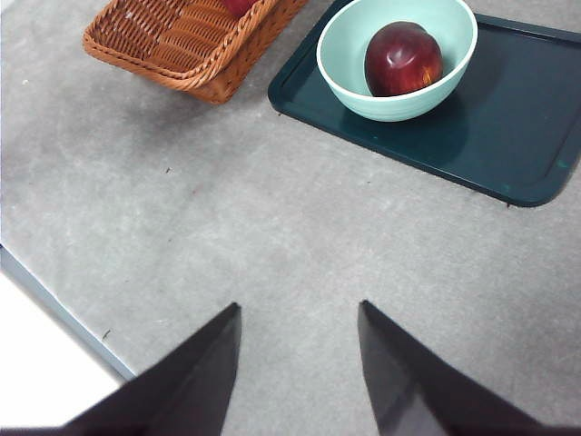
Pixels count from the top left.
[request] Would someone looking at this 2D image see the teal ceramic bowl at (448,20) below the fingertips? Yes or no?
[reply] No.
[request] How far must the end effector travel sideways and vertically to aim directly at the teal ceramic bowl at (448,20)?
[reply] Right by 121 millimeters, then up by 99 millimeters.
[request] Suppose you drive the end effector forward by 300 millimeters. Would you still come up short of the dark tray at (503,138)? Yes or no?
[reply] No.
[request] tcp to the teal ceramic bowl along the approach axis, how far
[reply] 260 millimeters.
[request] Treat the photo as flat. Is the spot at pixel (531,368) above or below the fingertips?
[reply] Below.
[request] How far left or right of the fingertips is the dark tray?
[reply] Right by 157 millimeters.
